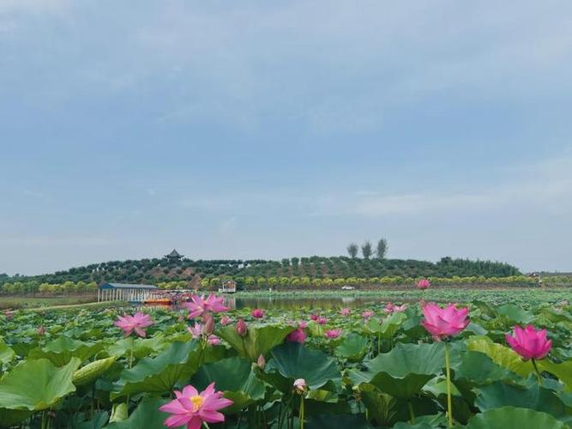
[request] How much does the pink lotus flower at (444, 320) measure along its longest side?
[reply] 0.6 feet end to end.
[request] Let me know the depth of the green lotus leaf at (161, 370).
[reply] 8.2 feet from the camera.
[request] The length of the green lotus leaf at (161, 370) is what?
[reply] Approximately 1.5 feet.
